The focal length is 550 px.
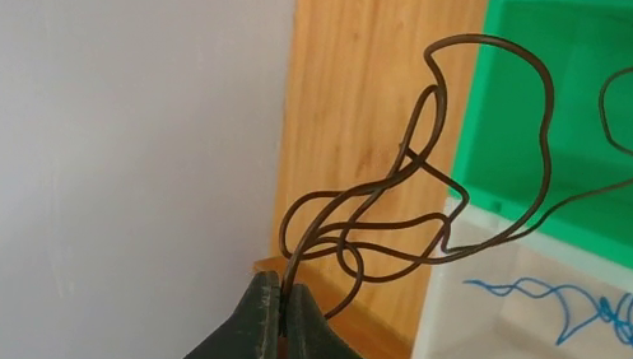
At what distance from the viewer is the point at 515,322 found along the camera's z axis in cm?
39.0

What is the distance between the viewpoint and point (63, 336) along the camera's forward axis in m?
0.519

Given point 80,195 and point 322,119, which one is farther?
point 322,119

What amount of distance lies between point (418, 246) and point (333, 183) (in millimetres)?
117

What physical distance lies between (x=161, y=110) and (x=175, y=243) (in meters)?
0.141

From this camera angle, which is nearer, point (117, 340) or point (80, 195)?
point (80, 195)

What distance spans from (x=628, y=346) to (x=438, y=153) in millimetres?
185

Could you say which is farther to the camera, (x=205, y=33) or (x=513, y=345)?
(x=205, y=33)

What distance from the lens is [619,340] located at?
33.5 centimetres

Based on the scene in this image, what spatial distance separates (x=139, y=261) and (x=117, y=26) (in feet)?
0.746

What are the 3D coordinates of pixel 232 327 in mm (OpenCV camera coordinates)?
(-16, 28, 102)

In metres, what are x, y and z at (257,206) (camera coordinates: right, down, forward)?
(-0.067, 0.031, 0.615)

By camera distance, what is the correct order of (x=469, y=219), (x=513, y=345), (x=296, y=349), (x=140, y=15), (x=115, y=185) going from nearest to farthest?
(x=296, y=349) → (x=469, y=219) → (x=513, y=345) → (x=140, y=15) → (x=115, y=185)

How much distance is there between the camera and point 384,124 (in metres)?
0.481

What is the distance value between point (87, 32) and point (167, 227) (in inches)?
7.92

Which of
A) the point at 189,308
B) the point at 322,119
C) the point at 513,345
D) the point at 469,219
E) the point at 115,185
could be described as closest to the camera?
the point at 469,219

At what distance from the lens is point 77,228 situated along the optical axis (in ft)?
1.627

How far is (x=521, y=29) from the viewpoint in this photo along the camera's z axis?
0.308 metres

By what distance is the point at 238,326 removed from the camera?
0.332ft

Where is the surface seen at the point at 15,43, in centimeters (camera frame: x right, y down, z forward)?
(-23.6, -10.6, 42.5)

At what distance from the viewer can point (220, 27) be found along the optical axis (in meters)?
0.526

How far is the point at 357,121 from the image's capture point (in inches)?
19.91

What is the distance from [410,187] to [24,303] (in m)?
0.365
